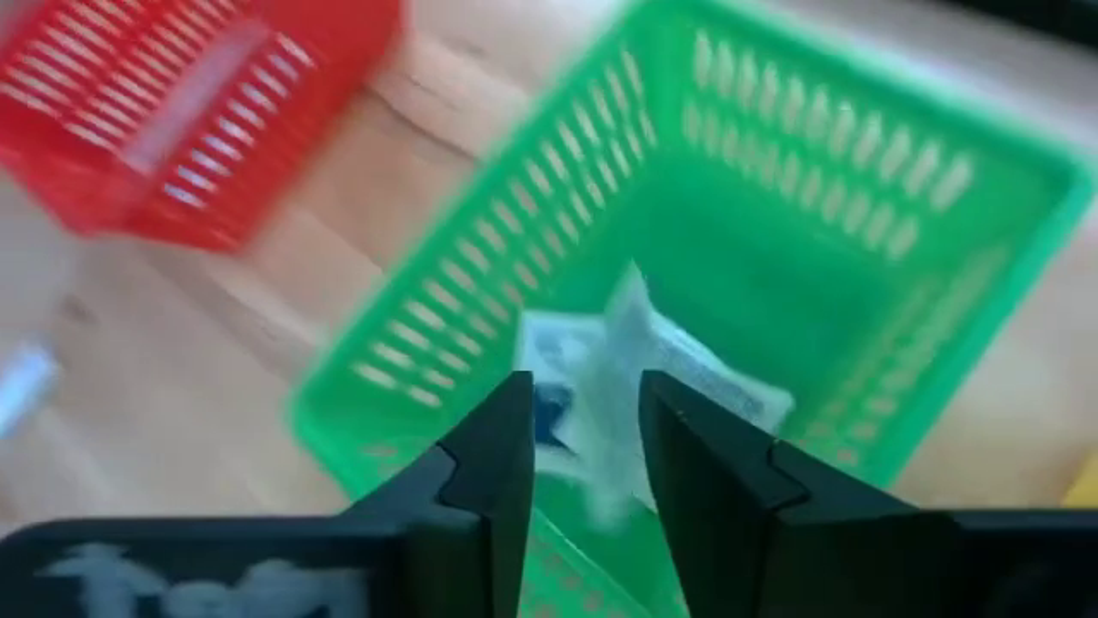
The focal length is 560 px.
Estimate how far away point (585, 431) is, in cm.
16.6
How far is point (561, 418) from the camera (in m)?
0.170
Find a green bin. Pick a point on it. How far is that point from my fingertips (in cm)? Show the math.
Where the fingertips would meet: at (601, 405), depth ≈ 10.9 cm
Green bin: at (841, 217), depth ≈ 16.3 cm
Forward = object depth - fingertip depth = 16.3 - 10.9 = 5.4 cm
Right of the fingertips ≈ 7.6 cm
Down from the fingertips ≈ -4.5 cm
Total distance = √(forward² + right² + down²) = √(5.4² + 7.6² + (-4.5)²) = 10.4 cm
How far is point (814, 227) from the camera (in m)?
0.171
